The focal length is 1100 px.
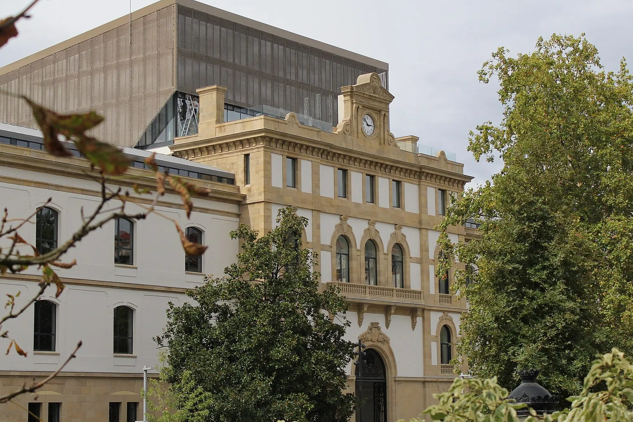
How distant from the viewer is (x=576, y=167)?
1675 inches

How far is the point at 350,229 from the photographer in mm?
54420

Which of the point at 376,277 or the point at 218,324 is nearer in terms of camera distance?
the point at 218,324

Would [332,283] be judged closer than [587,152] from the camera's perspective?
No

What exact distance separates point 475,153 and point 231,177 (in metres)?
13.1

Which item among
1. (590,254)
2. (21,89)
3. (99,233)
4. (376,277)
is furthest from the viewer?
(21,89)

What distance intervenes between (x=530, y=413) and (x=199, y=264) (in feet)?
137

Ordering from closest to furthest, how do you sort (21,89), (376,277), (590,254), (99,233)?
(590,254) < (99,233) < (376,277) < (21,89)

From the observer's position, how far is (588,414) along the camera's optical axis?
7476 millimetres

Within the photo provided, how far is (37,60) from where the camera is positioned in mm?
73198

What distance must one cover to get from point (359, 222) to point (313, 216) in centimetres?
354

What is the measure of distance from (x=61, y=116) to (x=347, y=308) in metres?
42.1

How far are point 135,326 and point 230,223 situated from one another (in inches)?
287

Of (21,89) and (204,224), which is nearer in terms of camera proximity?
(204,224)

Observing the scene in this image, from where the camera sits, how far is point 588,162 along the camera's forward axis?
4217 cm

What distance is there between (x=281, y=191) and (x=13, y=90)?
1063 inches

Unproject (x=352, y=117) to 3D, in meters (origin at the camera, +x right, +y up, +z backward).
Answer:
(1.85, 4.75, -55.73)

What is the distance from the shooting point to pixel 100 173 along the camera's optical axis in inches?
150

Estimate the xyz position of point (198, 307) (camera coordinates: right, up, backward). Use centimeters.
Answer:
(-464, -380, -4313)

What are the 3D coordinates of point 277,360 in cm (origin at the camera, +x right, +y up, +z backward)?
(-147, -559, -4103)

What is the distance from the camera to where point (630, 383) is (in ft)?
25.9

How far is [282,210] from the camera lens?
4521cm

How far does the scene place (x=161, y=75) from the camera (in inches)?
2496
